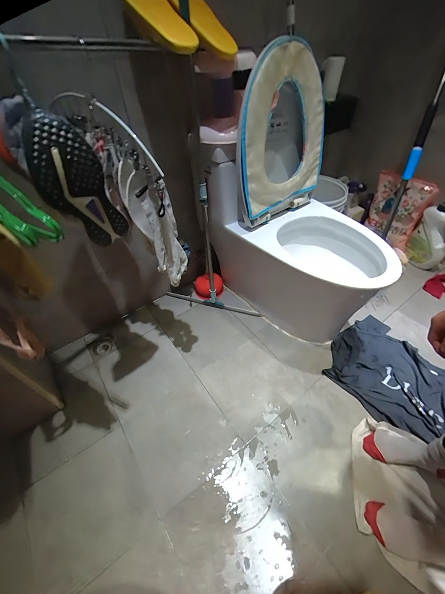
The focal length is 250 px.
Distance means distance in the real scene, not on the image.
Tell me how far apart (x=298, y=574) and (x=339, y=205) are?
1281 mm

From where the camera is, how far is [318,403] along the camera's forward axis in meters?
0.87

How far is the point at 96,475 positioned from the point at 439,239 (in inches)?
66.14

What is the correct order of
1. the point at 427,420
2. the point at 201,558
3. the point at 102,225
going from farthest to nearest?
the point at 427,420 > the point at 201,558 > the point at 102,225

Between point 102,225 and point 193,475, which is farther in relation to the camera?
point 193,475

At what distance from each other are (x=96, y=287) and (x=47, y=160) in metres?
0.65

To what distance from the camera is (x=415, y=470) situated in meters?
0.71

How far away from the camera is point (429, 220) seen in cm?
119.7

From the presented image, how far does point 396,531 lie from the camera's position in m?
0.61

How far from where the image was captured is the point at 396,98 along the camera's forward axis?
48.95 inches

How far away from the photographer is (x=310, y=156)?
88.4cm

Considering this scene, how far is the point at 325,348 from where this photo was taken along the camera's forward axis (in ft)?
3.33

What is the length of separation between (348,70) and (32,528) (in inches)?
75.52

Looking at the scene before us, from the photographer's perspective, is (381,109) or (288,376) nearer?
(288,376)

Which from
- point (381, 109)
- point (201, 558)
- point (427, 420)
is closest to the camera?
point (201, 558)

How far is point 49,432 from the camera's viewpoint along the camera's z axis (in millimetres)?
828

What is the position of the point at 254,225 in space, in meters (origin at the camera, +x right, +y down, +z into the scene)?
(0.116, -0.259, 0.903)

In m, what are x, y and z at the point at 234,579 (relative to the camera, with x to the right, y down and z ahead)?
(0.028, 0.671, 0.597)

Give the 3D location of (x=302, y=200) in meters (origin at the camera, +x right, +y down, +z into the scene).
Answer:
(0.317, -0.382, 0.992)

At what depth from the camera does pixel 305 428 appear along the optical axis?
2.684 ft

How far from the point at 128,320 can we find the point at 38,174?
804 millimetres

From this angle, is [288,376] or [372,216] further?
[372,216]

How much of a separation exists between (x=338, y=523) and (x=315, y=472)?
116 mm
